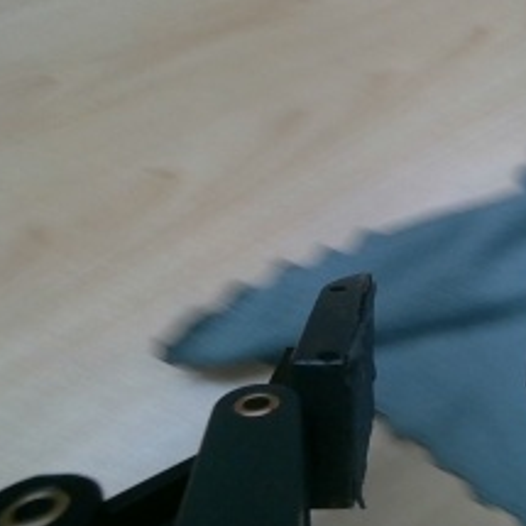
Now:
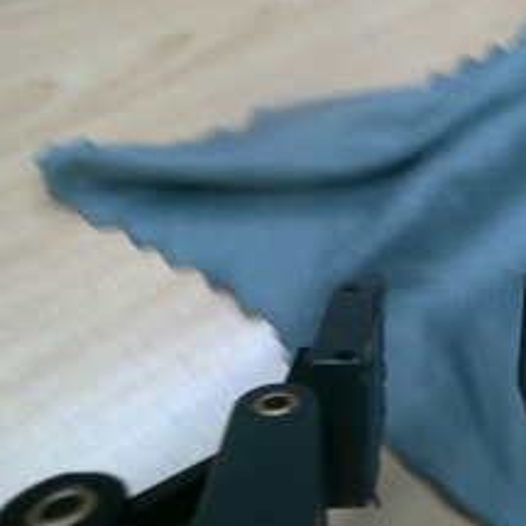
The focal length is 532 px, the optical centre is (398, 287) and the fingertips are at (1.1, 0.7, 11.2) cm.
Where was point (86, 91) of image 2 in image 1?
[209, 182]
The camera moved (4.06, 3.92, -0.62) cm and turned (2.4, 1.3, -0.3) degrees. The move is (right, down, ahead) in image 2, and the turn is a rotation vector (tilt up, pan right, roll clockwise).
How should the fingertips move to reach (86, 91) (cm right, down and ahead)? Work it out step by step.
Match in image 1: (209, 182)
Lens distortion: small
With the camera's turn undone = (209, 182) rotated by (-2.4, -1.3, 0.3) degrees = (197, 203)
Parallax in y = 203 - 91 = 112 px
Pixels from centre = 203 - 287 = -84 px
Depth = (focal length * move down - pixels from centre * move ahead) / parallax = (532 * 3.92 - (-84) * (-0.62)) / 112 = (2085.44 - 52.08) / 112 = 2033.36 / 112 = 18.2 cm
Right of the camera ≈ -10.8 cm
Down from the camera ≈ -6.8 cm
Offset = (right, down, depth) - fingertips = (-10.8, -6.8, 18.2) - (1.1, 0.7, 11.2) = (-11.9, -7.5, 7.0) cm
Between the fingers? no
